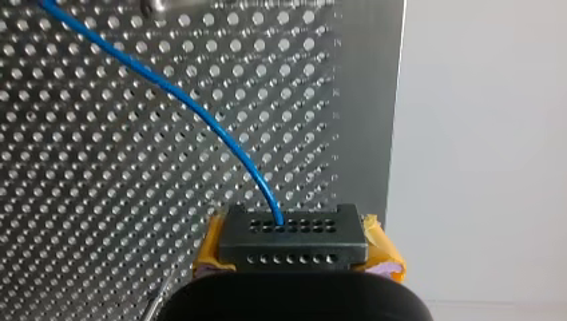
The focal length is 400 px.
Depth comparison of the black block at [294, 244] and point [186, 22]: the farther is point [186, 22].
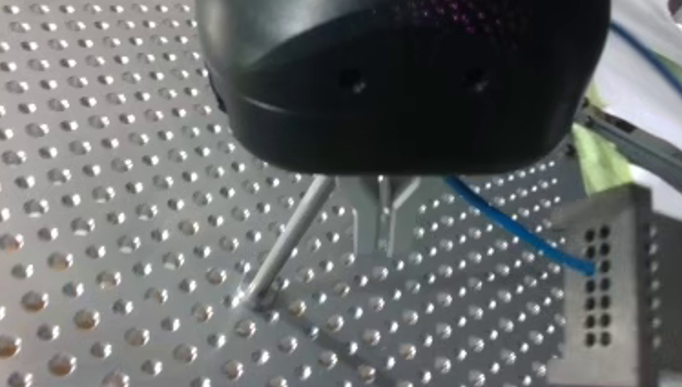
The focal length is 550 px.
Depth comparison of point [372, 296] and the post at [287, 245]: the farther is point [372, 296].
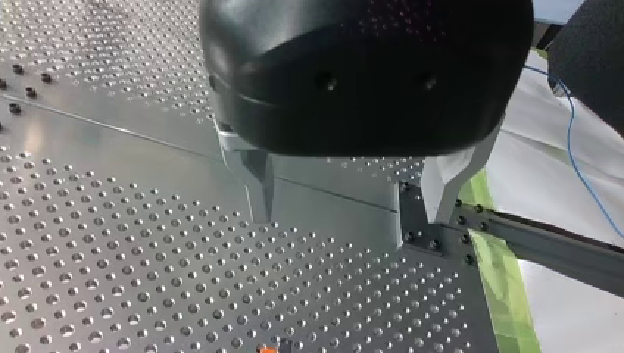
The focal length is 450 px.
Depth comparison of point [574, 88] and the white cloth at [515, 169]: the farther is point [574, 88].
